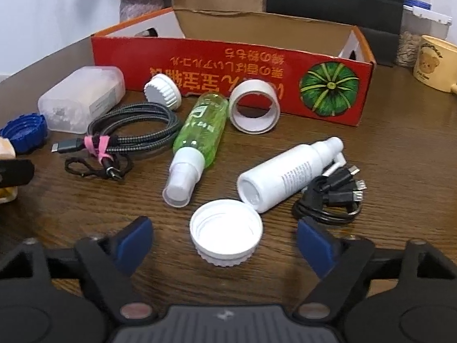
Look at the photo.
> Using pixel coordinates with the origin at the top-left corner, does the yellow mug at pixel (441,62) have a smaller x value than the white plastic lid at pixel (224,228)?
no
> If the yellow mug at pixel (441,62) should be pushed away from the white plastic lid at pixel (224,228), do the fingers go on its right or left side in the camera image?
left
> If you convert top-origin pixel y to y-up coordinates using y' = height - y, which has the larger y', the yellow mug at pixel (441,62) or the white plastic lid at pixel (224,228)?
the yellow mug
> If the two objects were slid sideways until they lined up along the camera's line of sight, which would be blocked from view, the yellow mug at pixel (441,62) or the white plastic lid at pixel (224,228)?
the yellow mug
